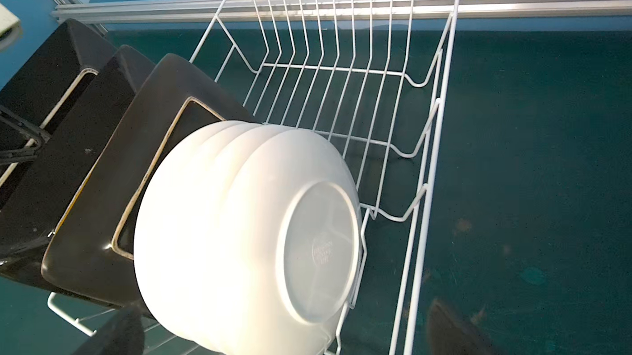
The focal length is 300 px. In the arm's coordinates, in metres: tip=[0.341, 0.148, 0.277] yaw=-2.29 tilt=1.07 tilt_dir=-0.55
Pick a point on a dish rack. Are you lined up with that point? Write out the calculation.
Dish rack: at (316, 66)
Where the gripper would land, going straight down: (350, 343)
Offset right in the image ≈ -0.004 m
Offset up in the image ≈ 0.363 m
Image right, in the arm's axes = (cos(yaw), sin(yaw)) = (cos(-2.29), sin(-2.29)) = (-0.659, -0.752)
Image up, in the arm's axes = (-sin(yaw), cos(yaw)) = (0.752, -0.659)
Move = offset right × image right + offset up × image up = -0.004 × (-0.659, -0.752) + 0.363 × (0.752, -0.659) = (0.276, -0.236) m
Target = tip + move = (0.341, 0.148) + (0.276, -0.236) = (0.617, -0.088) m
Distance to move = √(0.276² + (-0.236)²) = 0.363 m
Lined up (within 0.02 m)? 0.363 ≥ 0.02, so no
